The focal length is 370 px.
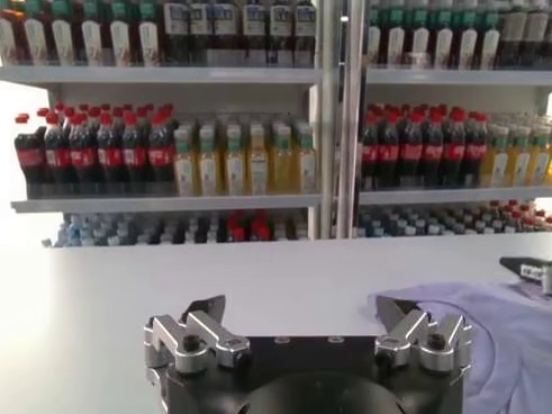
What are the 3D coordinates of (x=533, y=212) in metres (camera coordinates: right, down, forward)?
(0.930, 0.018, 1.321)

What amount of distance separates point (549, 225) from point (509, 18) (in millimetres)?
677

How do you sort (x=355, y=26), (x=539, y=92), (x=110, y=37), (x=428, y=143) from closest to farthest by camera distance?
(x=355, y=26)
(x=110, y=37)
(x=428, y=143)
(x=539, y=92)

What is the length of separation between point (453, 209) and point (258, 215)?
30.50 inches

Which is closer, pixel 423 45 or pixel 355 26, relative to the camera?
pixel 355 26

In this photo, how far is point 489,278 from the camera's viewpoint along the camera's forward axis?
488 millimetres

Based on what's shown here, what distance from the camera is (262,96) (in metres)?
1.383

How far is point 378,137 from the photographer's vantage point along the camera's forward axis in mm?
1140

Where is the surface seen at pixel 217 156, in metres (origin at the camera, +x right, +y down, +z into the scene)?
(-0.172, -0.147, 1.099)

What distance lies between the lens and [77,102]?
1.344 meters

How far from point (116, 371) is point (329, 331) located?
20.7 centimetres

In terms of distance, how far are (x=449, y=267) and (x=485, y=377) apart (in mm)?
222

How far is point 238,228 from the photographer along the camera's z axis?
3.839ft

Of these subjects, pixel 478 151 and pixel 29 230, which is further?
pixel 29 230

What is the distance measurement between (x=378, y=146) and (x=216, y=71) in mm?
522

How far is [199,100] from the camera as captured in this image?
136.9cm

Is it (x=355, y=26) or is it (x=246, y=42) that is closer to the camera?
(x=355, y=26)

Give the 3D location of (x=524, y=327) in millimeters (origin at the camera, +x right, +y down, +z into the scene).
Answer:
(259, 126, 380)

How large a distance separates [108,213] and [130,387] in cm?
110.8

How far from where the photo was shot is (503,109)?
4.932 feet

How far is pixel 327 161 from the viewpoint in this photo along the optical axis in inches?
42.48

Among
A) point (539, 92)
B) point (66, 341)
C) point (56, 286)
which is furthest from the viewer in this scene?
point (539, 92)

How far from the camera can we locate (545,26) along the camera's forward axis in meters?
1.109
